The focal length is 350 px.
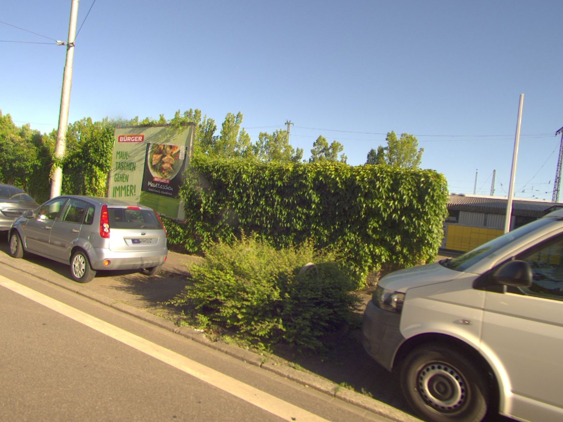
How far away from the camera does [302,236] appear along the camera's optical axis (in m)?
7.84

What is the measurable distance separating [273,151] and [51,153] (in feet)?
61.8

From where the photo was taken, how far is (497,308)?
9.25 ft

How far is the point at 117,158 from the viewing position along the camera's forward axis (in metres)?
11.3

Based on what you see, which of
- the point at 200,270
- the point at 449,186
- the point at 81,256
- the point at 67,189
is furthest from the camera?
the point at 67,189

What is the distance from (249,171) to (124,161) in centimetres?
511

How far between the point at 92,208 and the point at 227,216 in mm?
3281

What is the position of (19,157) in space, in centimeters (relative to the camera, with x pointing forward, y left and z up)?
(1392, 1076, 210)

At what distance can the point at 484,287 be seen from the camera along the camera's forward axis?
287 cm

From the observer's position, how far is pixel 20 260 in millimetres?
6984

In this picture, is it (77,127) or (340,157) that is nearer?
(340,157)

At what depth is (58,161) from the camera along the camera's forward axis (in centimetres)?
1224

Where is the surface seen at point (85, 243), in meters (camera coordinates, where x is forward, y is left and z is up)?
(5.79, 3.34, -0.54)

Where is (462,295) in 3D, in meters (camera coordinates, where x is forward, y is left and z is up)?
(2.96, -1.52, -0.69)

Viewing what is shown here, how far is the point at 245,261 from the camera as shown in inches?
185

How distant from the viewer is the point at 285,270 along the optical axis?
468 cm

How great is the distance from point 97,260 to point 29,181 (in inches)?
435

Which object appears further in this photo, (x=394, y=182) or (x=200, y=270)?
(x=200, y=270)

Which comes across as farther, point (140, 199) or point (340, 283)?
point (140, 199)

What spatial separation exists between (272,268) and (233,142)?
1090 inches

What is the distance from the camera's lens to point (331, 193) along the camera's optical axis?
7.46 metres

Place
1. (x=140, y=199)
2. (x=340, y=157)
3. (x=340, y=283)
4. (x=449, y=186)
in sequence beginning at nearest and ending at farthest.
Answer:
(x=340, y=283) → (x=449, y=186) → (x=140, y=199) → (x=340, y=157)

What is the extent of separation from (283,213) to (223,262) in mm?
3413
